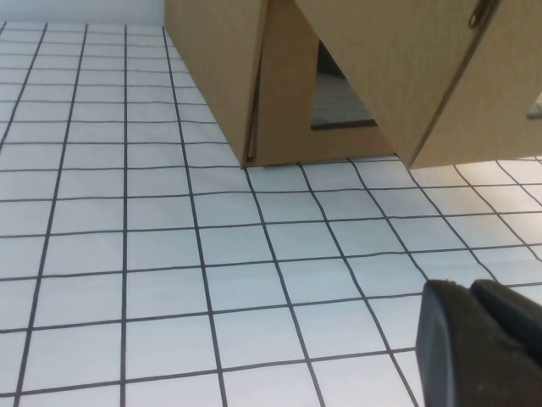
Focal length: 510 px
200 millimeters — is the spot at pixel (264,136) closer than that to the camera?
no
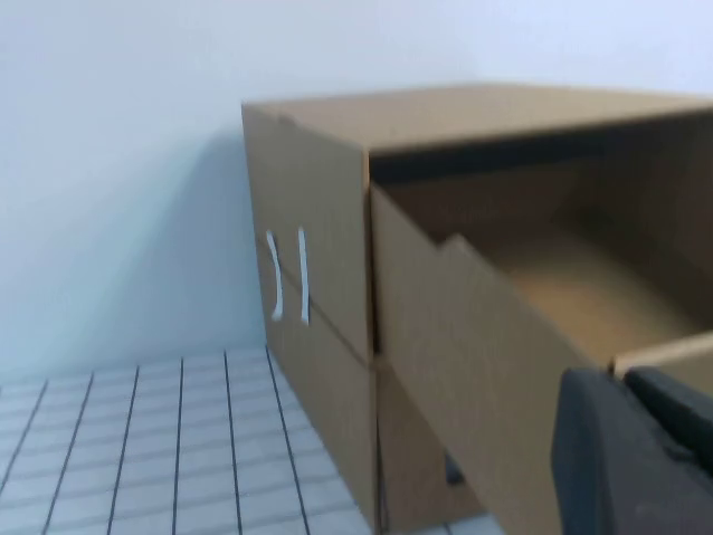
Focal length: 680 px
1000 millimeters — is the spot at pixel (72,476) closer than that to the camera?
yes
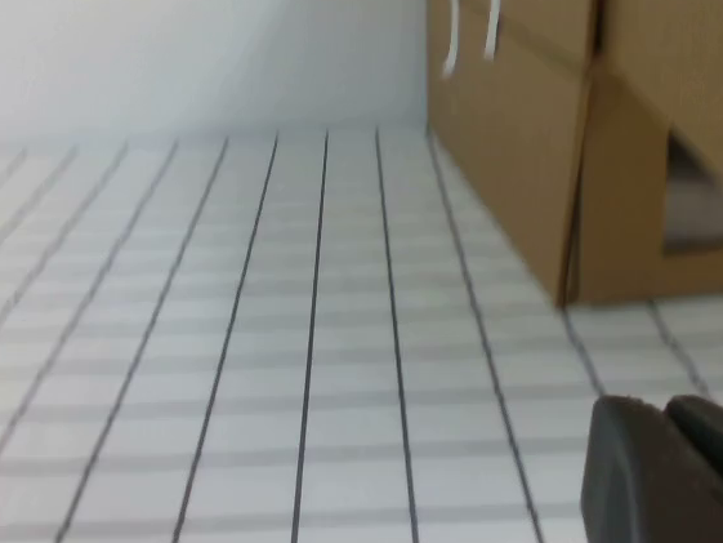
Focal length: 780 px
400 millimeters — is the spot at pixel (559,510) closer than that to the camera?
yes
